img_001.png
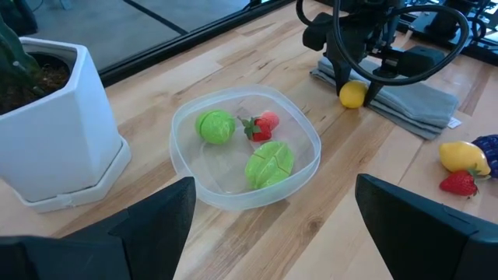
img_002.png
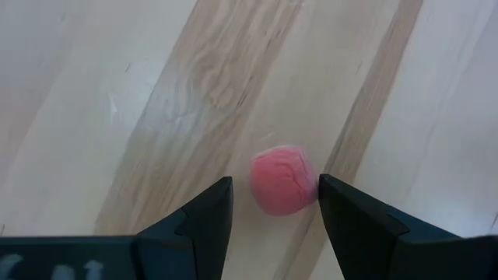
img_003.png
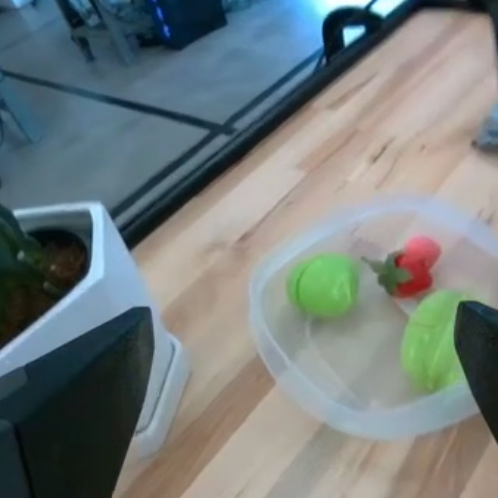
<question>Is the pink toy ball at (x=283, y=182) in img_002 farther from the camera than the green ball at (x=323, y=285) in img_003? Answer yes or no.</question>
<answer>No.</answer>
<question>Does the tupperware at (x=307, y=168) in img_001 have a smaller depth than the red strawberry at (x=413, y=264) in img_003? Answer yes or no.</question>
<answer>Yes.</answer>
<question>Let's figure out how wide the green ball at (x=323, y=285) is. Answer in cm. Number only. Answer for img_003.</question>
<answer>5.0</answer>
